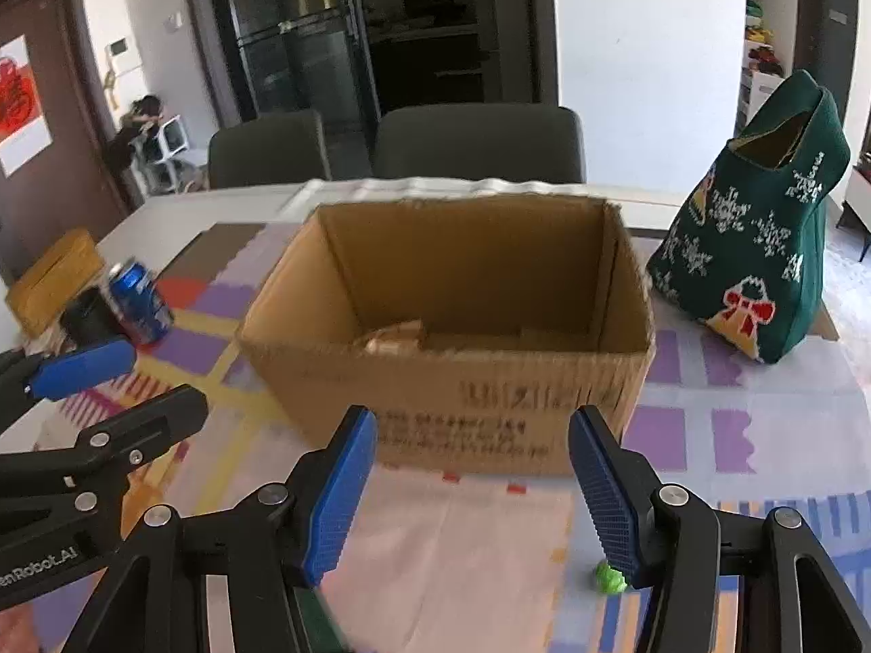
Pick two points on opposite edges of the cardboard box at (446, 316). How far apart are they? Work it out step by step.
Actual span ≈ 19.6 cm
Endpoints: (446, 200), (446, 470)
Apparent span = 470 - 200 = 270 px
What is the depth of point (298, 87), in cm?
152.1
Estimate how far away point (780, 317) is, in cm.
28.5
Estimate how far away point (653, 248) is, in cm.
48.4
